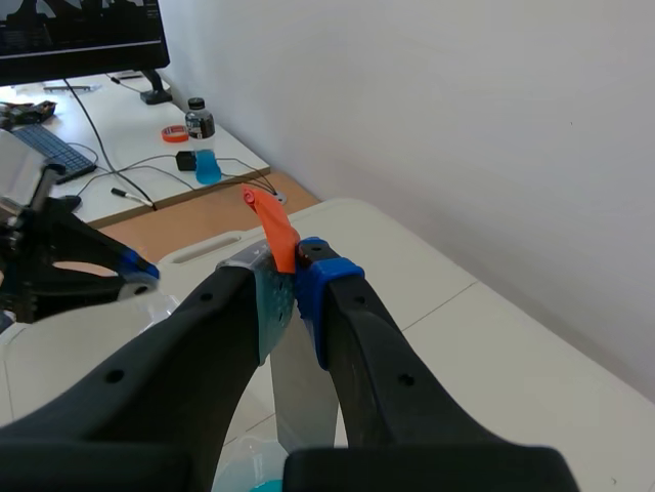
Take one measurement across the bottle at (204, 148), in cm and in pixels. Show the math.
Actual span ≈ 23.2 cm
Opposite edges: (195, 97), (211, 184)
Apparent span = √((211 − 195)² + (184 − 97)²) = 88 px
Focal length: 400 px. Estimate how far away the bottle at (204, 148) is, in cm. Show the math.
Depth = focal length × actual span ÷ apparent span = 400 × 23.2 ÷ 88 = 105.5 cm
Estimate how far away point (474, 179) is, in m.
0.662
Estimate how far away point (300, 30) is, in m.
0.878
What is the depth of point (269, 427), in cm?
38.0
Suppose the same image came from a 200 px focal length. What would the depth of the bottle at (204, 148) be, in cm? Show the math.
Depth = focal length × actual span ÷ apparent span = 200 × 23.2 ÷ 88 = 52.7 cm
